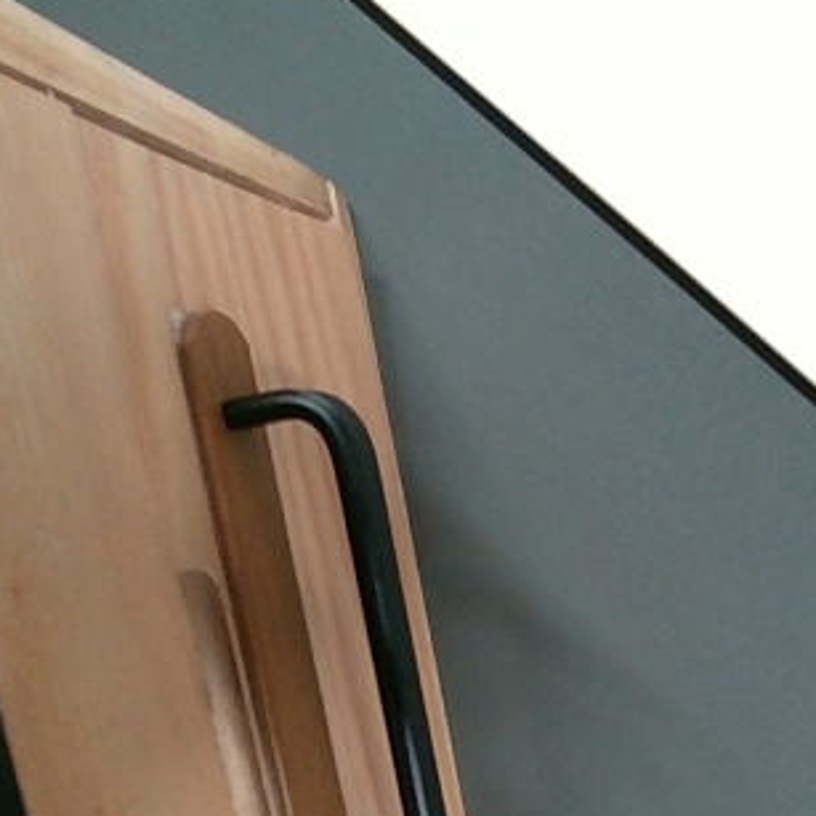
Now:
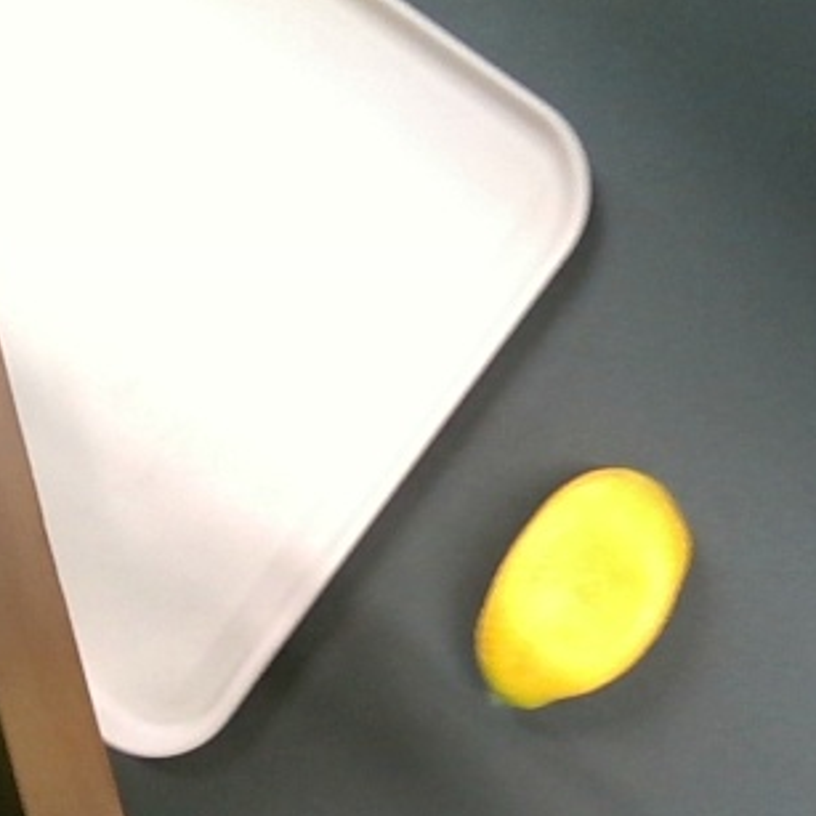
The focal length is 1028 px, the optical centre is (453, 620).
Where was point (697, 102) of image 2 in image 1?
out of view
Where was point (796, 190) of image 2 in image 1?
out of view
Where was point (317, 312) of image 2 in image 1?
out of view
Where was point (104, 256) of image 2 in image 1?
out of view
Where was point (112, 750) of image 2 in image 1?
out of view
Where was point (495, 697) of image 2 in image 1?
out of view
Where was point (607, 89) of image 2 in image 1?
out of view
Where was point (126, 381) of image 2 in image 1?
out of view
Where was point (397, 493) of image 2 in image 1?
out of view
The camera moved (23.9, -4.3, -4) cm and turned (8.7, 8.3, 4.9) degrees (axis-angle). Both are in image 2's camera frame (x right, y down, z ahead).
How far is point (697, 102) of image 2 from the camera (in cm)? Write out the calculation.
Match in image 1: out of view, so can't triangulate
Estimated depth ~ 34.9 cm
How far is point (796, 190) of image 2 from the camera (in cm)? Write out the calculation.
Match in image 1: out of view, so can't triangulate
Estimated depth ~ 34.7 cm
